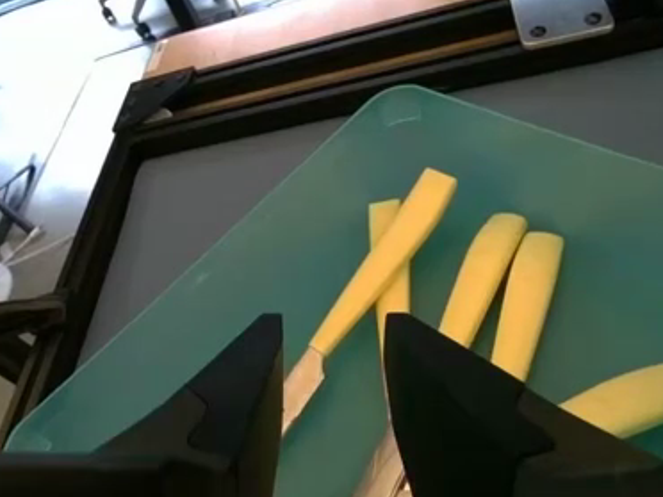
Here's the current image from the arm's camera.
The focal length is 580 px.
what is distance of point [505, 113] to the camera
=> About 13.7 in from the camera.
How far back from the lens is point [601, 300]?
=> The camera is 10.2 in from point [601, 300].
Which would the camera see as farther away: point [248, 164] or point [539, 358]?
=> I'd go with point [248, 164].
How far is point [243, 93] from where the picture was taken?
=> That's 16.9 in.
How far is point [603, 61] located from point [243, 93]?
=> Roughly 9.4 in.
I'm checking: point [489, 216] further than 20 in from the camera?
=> no
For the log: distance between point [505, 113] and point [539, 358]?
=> 6.3 in or so.
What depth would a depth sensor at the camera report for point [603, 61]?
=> 13.8 in or so.
